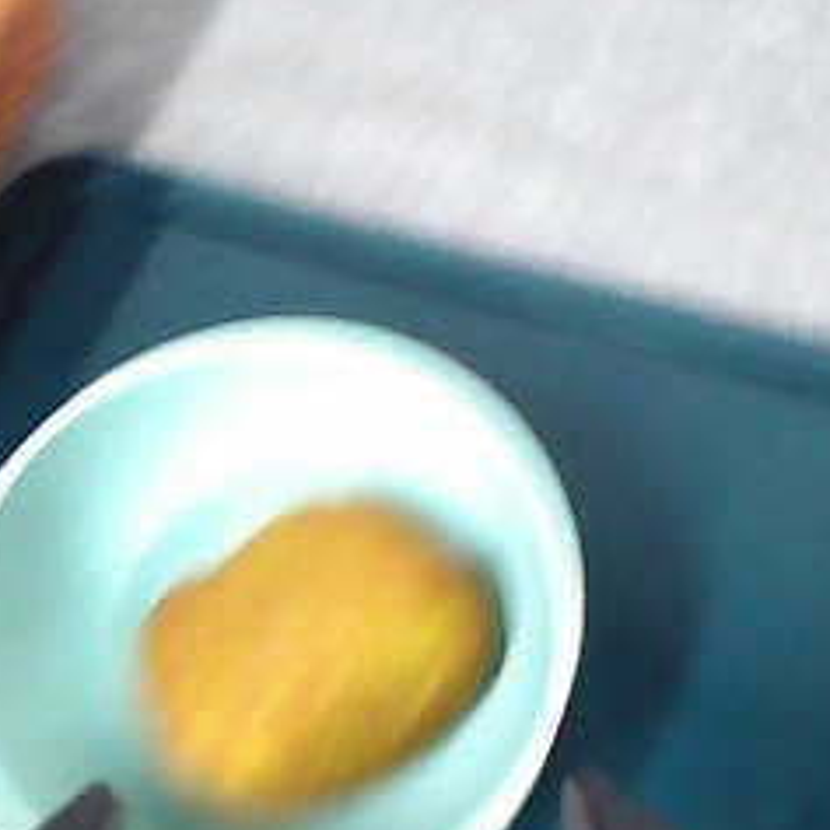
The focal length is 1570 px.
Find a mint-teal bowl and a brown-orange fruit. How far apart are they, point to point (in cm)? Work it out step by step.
Mint-teal bowl: at (26, 674), depth ≈ 31.0 cm
Brown-orange fruit: at (316, 660), depth ≈ 29.5 cm
Difference in the image plane ≈ 5.7 cm
Depth difference = 31.0 − 29.5 = 1.5 cm
Total distance = √(difference in the image plane² + depth difference²) = √(5.7² + 1.5²) = 5.9 cm
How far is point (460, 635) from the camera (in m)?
0.300
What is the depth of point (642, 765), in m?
0.322
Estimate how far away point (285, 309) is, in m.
0.380
